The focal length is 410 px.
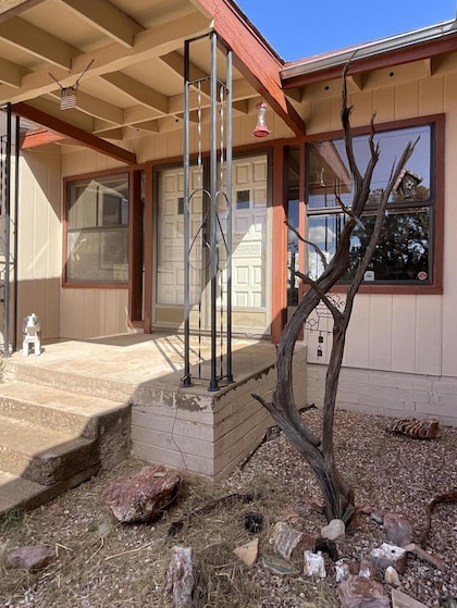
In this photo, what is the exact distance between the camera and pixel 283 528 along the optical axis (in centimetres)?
186

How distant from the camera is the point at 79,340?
4.62 m

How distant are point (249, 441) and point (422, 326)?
1850mm

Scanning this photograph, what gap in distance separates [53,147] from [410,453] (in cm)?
540

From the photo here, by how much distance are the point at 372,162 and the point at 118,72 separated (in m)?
2.88

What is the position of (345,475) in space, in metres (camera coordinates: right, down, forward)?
(0.70, 1.02, 2.46)

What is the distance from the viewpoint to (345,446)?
2920 millimetres

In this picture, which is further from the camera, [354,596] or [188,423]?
[188,423]

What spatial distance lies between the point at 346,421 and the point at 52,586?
2454 mm

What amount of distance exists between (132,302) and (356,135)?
3.21 m

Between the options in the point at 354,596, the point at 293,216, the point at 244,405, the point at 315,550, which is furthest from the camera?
the point at 293,216

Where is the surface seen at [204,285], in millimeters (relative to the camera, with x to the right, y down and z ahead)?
(-271, -222, 4796)

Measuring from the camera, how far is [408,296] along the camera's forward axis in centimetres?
359

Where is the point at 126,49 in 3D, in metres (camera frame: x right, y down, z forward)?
(-0.72, -1.83, 2.95)

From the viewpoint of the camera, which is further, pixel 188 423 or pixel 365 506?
pixel 188 423

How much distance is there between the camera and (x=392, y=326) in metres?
3.66

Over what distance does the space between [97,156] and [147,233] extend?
4.34 feet

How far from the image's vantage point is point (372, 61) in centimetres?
311

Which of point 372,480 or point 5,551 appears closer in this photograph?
point 5,551

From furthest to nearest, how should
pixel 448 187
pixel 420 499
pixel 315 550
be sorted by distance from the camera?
pixel 448 187 > pixel 420 499 > pixel 315 550

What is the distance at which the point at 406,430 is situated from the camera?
3092 millimetres

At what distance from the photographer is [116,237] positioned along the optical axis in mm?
5386

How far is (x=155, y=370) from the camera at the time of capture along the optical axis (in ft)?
10.3
